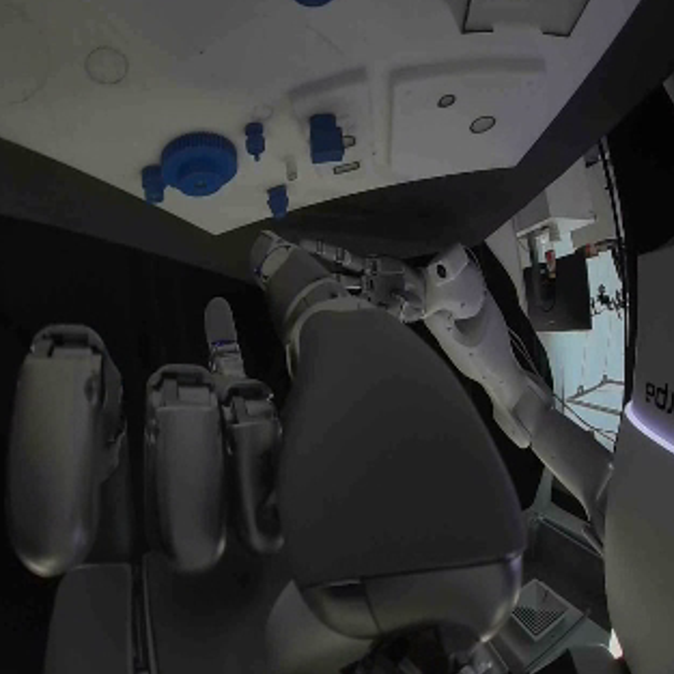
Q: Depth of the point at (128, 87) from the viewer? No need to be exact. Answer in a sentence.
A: I'd say 4 inches.
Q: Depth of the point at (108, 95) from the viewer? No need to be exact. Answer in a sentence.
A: I'd say 4 inches.
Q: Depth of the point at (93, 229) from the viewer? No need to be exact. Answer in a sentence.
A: I'd say 9 inches.
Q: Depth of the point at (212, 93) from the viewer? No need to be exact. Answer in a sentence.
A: I'd say 6 inches.
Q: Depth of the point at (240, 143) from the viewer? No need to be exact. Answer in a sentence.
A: I'd say 8 inches.
